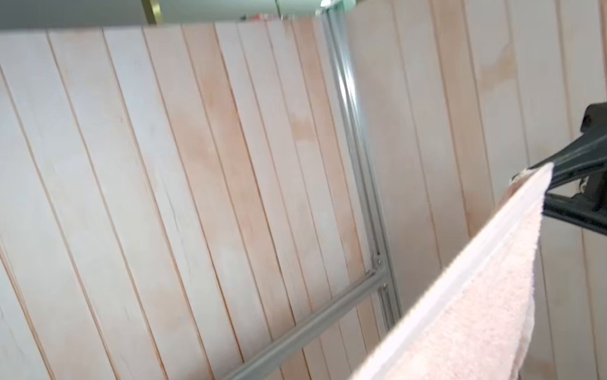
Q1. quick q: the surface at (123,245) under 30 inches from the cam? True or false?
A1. true

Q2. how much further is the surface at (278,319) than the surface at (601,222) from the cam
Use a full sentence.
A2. The surface at (278,319) sits deeper in the scene than the surface at (601,222), by 20.1 inches.

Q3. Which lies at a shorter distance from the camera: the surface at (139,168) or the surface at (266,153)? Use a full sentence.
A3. Checking the surface at (139,168) against the surface at (266,153), the one with less depth is the surface at (139,168).

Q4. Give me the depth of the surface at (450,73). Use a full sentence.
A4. The depth of the surface at (450,73) is 31.6 inches.

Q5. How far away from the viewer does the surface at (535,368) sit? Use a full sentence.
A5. The estimated depth of the surface at (535,368) from the camera is 31.7 inches.

